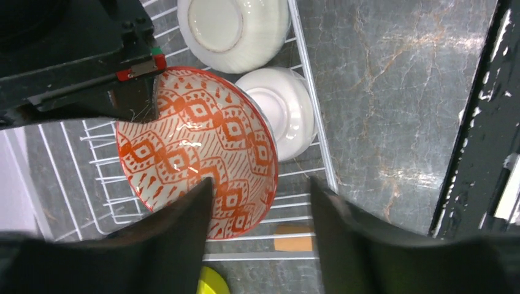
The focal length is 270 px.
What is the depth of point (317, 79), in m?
0.314
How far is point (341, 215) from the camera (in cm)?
8.9
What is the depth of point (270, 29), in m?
0.249
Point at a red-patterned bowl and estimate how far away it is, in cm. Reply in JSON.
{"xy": [196, 141], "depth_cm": 18.4}
